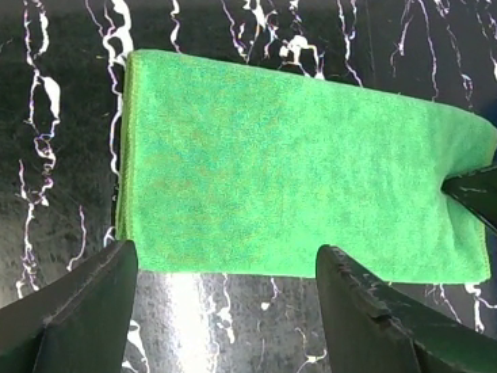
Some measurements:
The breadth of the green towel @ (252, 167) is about 5.6 in.
